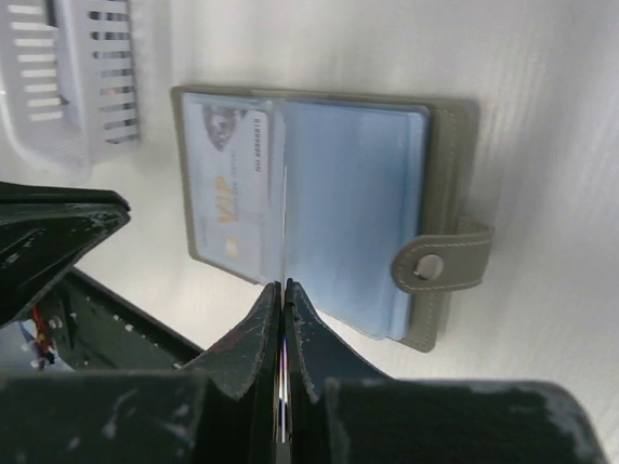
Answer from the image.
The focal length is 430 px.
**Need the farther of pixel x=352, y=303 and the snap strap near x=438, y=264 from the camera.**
pixel x=352, y=303

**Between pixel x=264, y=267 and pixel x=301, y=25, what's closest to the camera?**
pixel x=301, y=25

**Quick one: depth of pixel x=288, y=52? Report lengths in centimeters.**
18.6 cm

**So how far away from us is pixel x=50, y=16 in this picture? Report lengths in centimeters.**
26.9 cm

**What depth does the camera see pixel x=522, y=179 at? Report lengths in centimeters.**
14.8 cm

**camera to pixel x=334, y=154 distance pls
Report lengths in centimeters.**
17.6 cm

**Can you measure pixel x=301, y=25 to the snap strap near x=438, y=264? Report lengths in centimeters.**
11.4 cm

